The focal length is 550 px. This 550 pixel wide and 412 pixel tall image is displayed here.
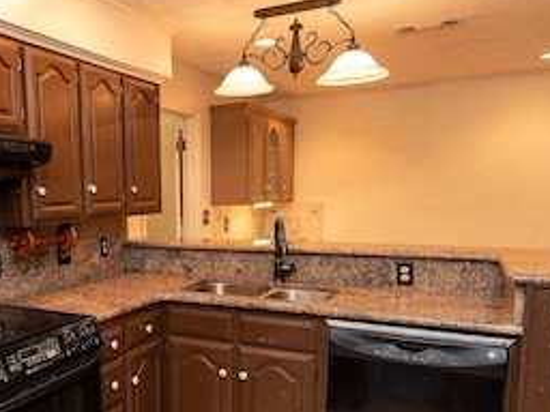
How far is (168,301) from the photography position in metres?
2.59

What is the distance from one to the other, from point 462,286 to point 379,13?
1.57 metres

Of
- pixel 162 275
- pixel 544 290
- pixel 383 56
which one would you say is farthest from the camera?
pixel 383 56

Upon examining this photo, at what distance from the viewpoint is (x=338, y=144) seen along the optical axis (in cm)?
576

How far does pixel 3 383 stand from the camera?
4.90 ft

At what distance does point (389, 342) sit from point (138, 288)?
48.3 inches

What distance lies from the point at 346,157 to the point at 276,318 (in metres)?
3.49

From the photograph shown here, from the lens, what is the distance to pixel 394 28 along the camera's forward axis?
3723 millimetres

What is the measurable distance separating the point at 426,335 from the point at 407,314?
0.11 meters

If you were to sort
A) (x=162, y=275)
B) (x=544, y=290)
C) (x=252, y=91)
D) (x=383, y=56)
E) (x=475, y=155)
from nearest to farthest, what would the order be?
(x=544, y=290)
(x=252, y=91)
(x=162, y=275)
(x=383, y=56)
(x=475, y=155)

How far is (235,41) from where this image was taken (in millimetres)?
3658

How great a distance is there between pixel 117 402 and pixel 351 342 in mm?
1021

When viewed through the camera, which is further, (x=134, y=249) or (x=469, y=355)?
(x=134, y=249)

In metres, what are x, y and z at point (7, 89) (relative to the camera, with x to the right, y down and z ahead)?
(-1.07, -0.47, 2.03)

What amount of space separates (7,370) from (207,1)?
2105 mm

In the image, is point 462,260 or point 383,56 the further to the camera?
point 383,56

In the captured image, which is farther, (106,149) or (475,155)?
(475,155)

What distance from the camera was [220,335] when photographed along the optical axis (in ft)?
8.28

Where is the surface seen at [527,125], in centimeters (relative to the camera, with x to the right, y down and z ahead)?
(196, -62, 535)

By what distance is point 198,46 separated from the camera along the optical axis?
146 inches

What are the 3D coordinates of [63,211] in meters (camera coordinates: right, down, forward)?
(-0.97, 0.02, 2.34)

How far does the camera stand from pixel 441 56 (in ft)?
14.9

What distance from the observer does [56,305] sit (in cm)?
225
